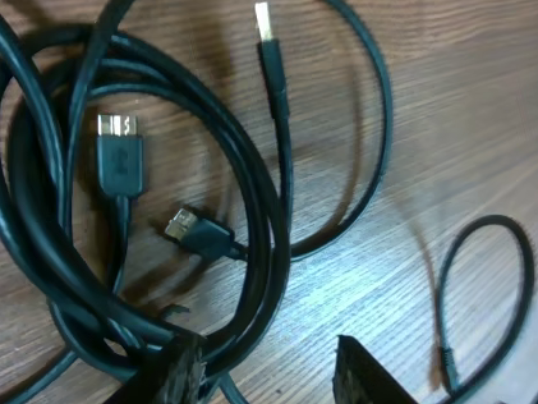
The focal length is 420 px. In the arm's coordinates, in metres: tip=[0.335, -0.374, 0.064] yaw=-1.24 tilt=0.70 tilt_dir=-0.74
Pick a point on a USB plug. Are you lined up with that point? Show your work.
USB plug: at (122, 177)
Spot straight below the gripper: (146, 273)
Offset right in the image: about -0.010 m
Offset up in the image: about 0.037 m
Image right, in the arm's axes = (cos(yaw), sin(yaw)) = (cos(-1.24), sin(-1.24)) = (0.325, -0.946)
Image up, in the arm's axes = (-sin(yaw), cos(yaw)) = (0.946, 0.325)
Move = offset right * image right + offset up * image up = -0.010 * (0.325, -0.946) + 0.037 * (0.946, 0.325) = (0.032, 0.021) m
Target = tip + move = (0.335, -0.374) + (0.032, 0.021) = (0.367, -0.353) m
Length of the move = sqrt(0.032^2 + 0.021^2) = 0.038 m
Lined up (within 0.02 m)? 0.038 >= 0.02, so no
